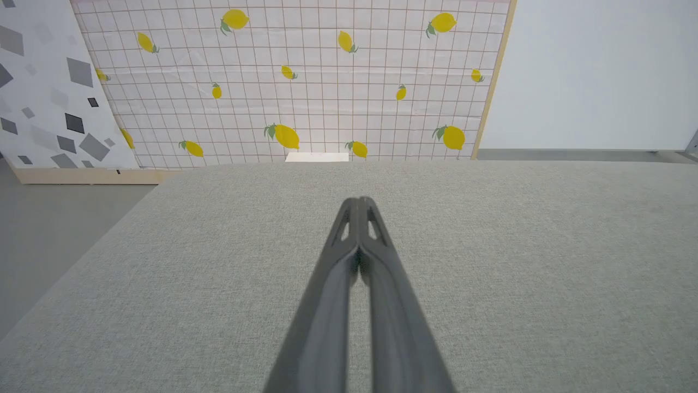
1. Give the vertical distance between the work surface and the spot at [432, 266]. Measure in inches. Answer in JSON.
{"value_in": 0.0}
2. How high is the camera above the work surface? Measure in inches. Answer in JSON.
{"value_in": 8.1}
